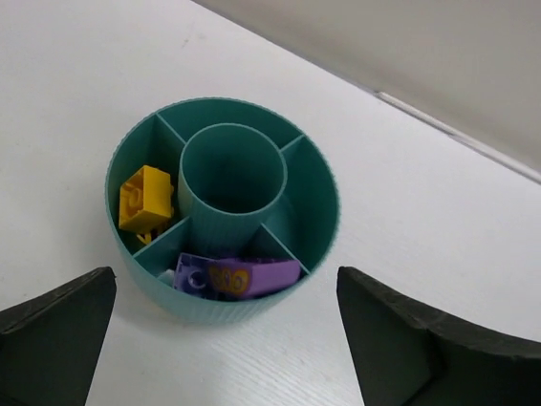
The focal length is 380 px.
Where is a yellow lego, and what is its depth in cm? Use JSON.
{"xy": [144, 209], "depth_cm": 22.4}
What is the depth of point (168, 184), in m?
0.240
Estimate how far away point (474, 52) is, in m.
0.377
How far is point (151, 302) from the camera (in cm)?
29.4
